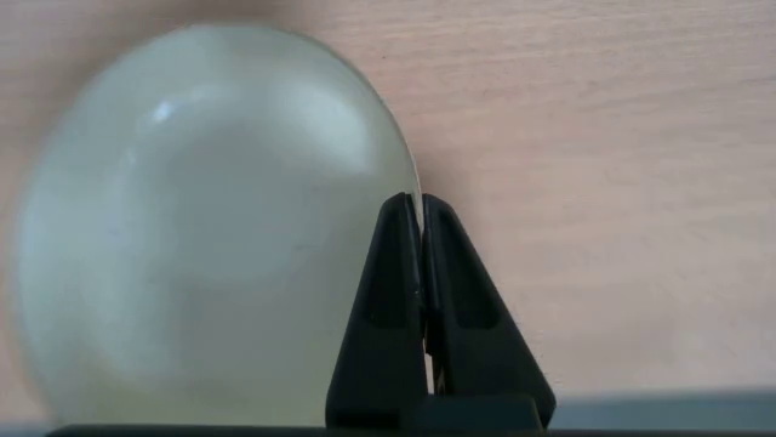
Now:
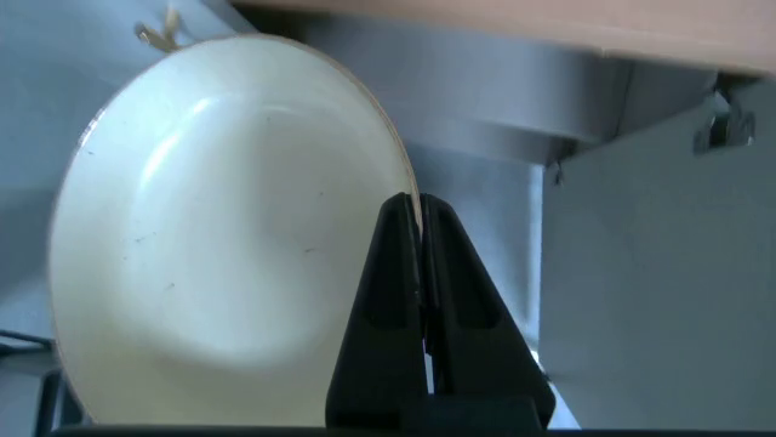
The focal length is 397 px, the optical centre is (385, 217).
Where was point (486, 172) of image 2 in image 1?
hidden
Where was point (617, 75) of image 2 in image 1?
hidden
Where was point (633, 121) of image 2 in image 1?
hidden
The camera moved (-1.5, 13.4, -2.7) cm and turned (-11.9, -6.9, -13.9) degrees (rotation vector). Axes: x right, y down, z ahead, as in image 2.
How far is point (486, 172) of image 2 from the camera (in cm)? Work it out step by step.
Same point in image 1: hidden, so can't triangulate
Depth by eye ≈ 91.9 cm
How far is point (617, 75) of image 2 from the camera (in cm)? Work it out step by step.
Same point in image 1: hidden, so can't triangulate
Depth by eye ≈ 48.7 cm
